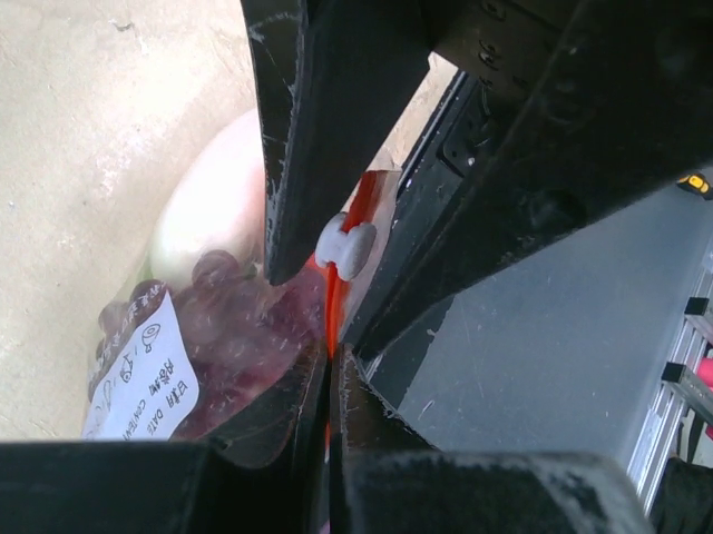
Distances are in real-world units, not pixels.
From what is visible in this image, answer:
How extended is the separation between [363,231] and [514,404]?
0.50m

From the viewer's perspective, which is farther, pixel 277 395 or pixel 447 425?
pixel 447 425

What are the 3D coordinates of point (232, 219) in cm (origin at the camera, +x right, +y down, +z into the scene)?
(-6.2, -2.4, 24.2)

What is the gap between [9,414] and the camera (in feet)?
1.07

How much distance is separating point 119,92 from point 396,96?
315 mm

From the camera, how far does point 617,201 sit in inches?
2.53

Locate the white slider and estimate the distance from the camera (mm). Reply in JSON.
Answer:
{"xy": [345, 247], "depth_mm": 123}

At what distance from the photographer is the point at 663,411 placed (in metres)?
0.70

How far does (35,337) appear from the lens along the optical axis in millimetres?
334

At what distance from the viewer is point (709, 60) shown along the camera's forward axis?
4.4 cm

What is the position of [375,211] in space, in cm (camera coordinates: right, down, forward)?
(0.5, -1.5, 13.2)

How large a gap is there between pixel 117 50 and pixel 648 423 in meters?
0.79

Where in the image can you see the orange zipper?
(333, 306)

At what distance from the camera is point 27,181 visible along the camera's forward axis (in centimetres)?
33.1

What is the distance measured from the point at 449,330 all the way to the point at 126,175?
1.103ft

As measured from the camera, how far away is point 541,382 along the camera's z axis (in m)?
0.58

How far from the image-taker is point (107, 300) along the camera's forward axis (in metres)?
0.35

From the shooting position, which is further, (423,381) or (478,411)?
(478,411)

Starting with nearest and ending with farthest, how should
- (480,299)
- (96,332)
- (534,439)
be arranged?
(96,332) → (480,299) → (534,439)
